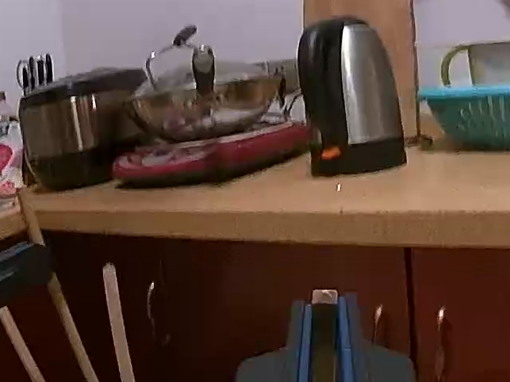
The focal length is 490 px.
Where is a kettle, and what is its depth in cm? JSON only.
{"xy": [343, 61], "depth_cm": 66.2}
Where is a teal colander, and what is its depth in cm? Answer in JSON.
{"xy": [475, 115], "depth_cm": 73.3}
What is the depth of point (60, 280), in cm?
82.1
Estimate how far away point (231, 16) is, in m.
1.17
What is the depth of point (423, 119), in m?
0.96
